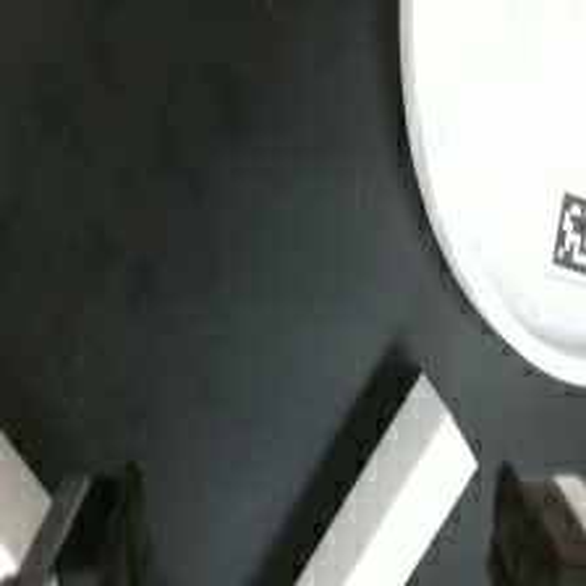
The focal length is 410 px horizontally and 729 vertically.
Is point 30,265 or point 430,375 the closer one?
point 30,265

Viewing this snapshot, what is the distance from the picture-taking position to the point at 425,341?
203 mm

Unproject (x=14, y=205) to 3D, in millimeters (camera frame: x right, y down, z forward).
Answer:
(-121, -20, 177)

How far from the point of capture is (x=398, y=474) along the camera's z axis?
0.615ft

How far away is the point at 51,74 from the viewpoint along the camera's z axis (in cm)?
17.2

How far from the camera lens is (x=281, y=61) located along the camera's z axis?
181 millimetres

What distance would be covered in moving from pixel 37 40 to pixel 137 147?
45mm

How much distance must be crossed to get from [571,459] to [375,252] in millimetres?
128

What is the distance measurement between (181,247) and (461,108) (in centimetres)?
13.1

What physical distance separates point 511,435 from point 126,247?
197 millimetres

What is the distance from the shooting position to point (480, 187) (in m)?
0.192

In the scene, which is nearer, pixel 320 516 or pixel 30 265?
pixel 30 265

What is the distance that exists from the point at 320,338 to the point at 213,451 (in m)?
0.060

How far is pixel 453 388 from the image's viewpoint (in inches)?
8.19

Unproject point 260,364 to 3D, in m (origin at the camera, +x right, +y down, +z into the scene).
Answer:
(-0.017, 0.021, 0.196)

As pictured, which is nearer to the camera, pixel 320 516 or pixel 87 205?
pixel 87 205

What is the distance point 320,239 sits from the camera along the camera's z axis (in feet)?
0.629

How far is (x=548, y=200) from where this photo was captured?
0.643 feet

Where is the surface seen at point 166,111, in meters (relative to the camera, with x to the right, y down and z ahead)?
(-0.056, -0.043, 0.179)

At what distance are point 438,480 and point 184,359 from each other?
0.390 ft

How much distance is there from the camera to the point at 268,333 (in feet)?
0.638
